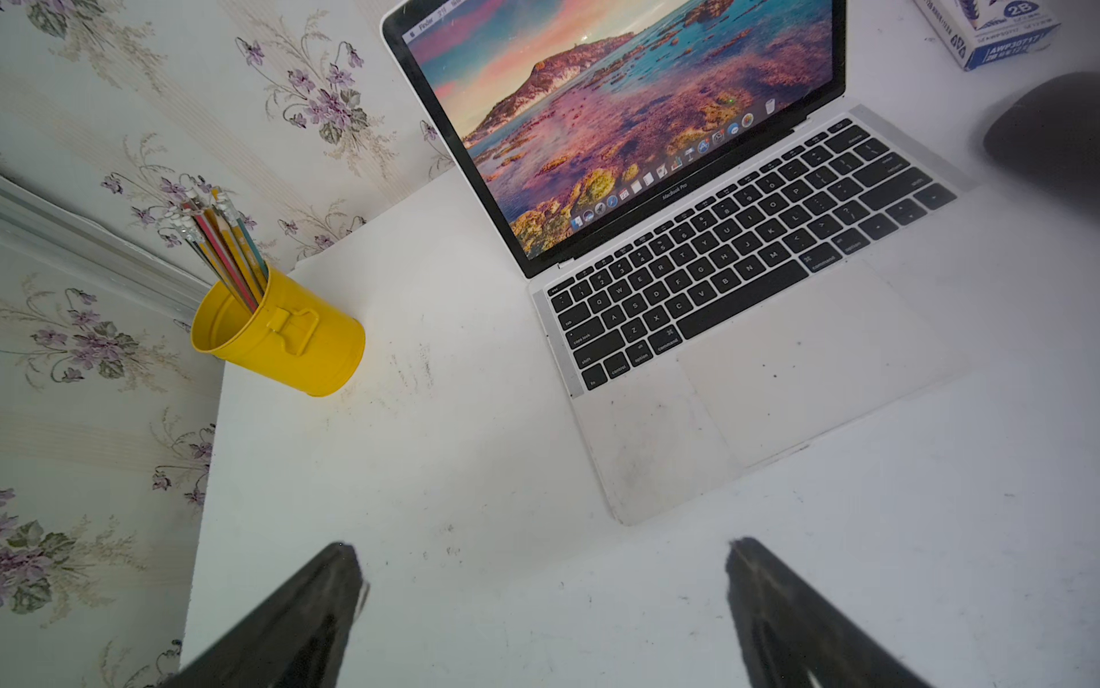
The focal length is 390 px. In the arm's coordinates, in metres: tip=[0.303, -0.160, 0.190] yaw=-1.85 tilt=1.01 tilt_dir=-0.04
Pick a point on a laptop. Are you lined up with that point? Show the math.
Laptop: pixel (678, 168)
Going straight down, the gripper lands at: (647, 562)
Offset right in the picture ≈ 0.066 m
Offset up in the picture ≈ 0.273 m
Picture right, in the arm's axes = (cos(yaw), sin(yaw)) = (cos(-1.85), sin(-1.85)) = (-0.276, -0.961)
Picture up, in the arm's axes = (-sin(yaw), cos(yaw)) = (0.961, -0.276)
Move = offset right × picture right + offset up × picture up = 0.066 × (-0.276, -0.961) + 0.273 × (0.961, -0.276) = (0.244, -0.139) m
Goal = tip + move = (0.303, -0.160) + (0.244, -0.139) = (0.547, -0.299) m
Distance to move = √(0.244² + (-0.139)²) = 0.281 m
Lined up (within 0.02 m)? 0.281 ≥ 0.02, so no
